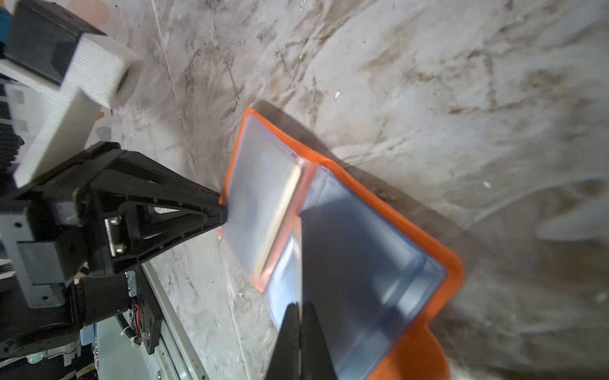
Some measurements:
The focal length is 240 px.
How far into the scene is pixel (458, 165), counting from the camera? Reply in plain English.
Pixel (458, 165) has a depth from the camera of 9.1 cm.
Now find how far pixel (311, 312) is from pixel (472, 26). Reply in plain English.
The direct distance between pixel (472, 26) and pixel (311, 312) works out to 11.4 cm.
Tell me if pixel (185, 324) is nearer to the camera than 60 cm. True or false?
True.
